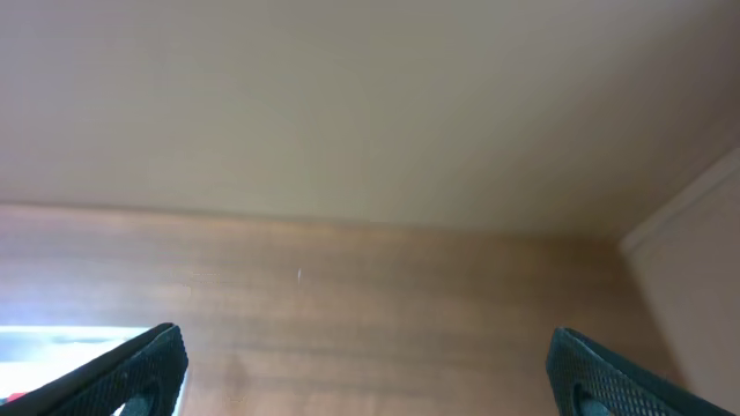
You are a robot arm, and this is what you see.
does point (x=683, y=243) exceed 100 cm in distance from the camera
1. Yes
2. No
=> 2
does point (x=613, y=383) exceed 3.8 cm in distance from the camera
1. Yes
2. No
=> 1
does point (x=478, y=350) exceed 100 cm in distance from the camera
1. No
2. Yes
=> 1
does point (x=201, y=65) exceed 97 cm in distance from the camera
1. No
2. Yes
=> 1
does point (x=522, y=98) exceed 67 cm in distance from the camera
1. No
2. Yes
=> 1
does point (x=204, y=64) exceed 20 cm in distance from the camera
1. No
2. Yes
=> 2
